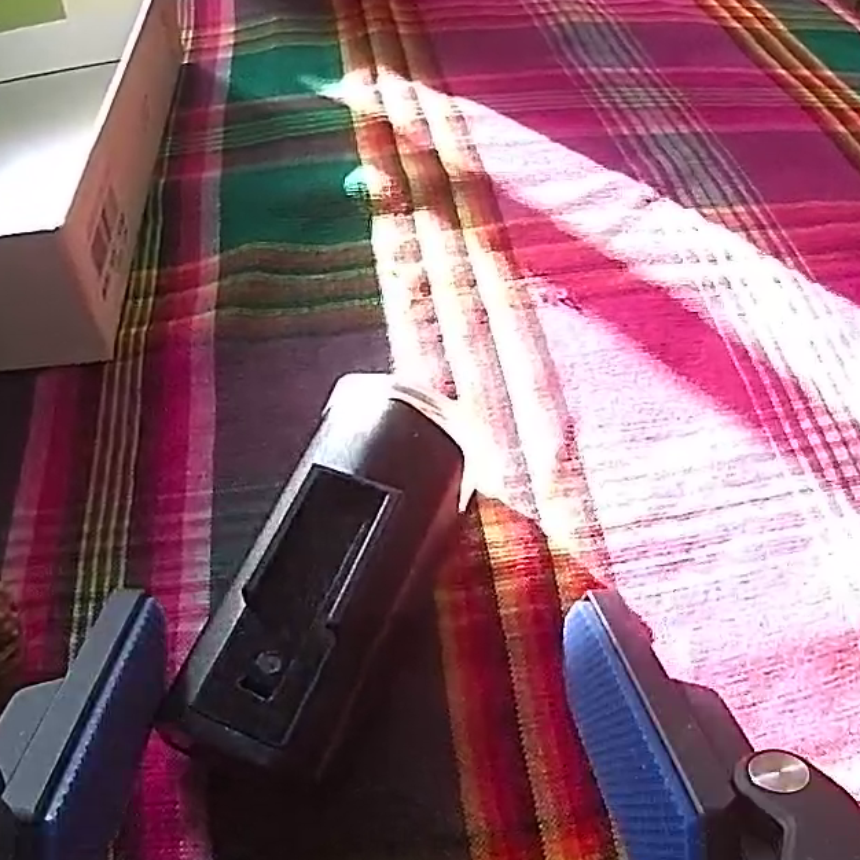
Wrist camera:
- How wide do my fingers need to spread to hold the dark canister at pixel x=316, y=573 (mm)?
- 23 mm.
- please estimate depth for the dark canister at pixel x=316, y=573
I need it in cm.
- 11.5 cm.
